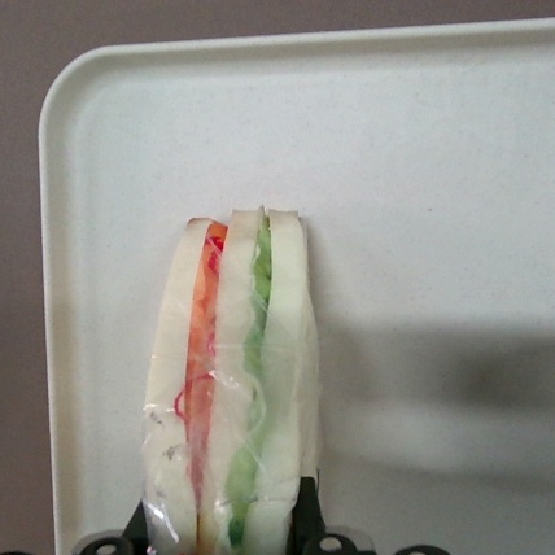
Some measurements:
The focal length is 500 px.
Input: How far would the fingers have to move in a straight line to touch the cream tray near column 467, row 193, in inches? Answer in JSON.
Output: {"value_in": 5.2}
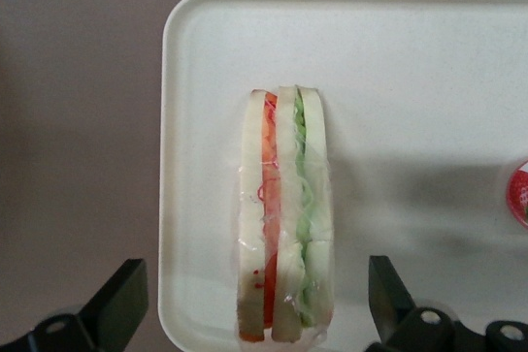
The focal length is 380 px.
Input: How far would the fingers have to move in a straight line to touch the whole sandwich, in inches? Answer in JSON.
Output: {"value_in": 1.0}
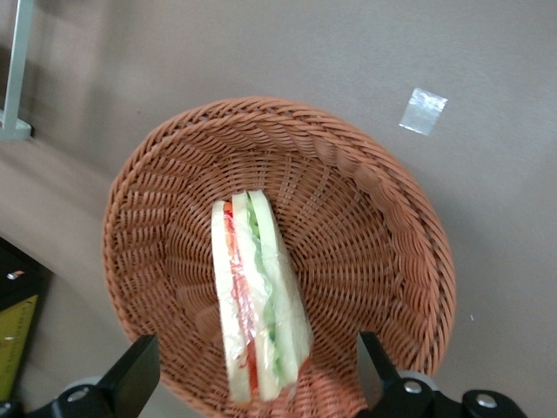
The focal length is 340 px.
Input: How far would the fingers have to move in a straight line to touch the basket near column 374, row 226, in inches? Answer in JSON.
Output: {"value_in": 6.0}
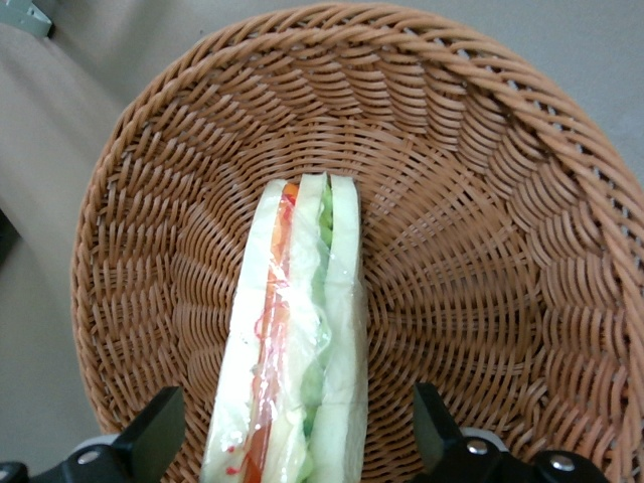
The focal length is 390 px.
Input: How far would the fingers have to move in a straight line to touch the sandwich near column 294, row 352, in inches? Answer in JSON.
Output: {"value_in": 1.2}
